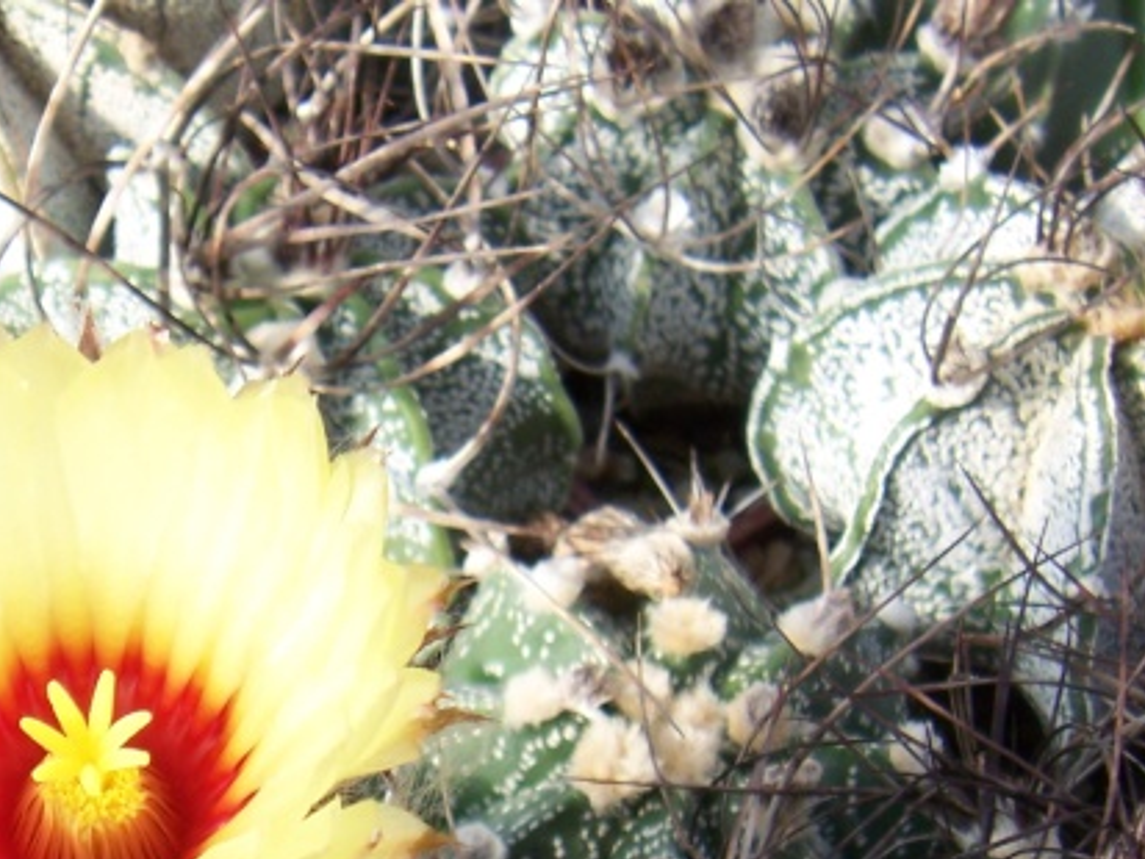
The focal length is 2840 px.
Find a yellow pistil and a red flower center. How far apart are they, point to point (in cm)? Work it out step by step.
Yellow pistil: pixel (90, 757), depth ≈ 23.8 cm
Red flower center: pixel (84, 782), depth ≈ 23.6 cm
Offset across the image ≈ 0.2 cm
Depth offset = 23.8 − 23.6 = 0.2 cm
Straight-line distance = √(offset across the image² + depth offset²) = √(0.2² + 0.2²) = 0.3 cm
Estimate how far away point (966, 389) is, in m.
0.312
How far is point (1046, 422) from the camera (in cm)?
31.4
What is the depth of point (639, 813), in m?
0.291
